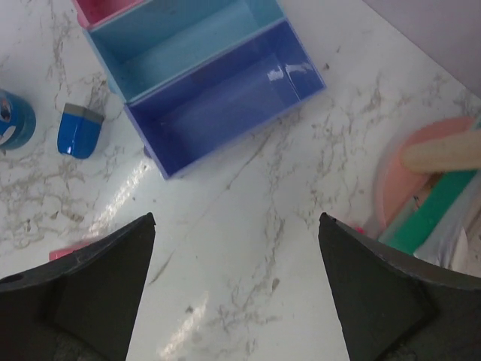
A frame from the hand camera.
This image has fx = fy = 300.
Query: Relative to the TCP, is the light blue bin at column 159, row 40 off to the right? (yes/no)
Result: no
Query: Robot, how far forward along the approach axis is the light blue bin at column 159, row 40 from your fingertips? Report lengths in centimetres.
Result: 25.0 centimetres
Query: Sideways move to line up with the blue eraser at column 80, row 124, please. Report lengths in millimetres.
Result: 153 millimetres to the left
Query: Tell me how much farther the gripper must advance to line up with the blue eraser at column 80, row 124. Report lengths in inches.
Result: 5.9 inches
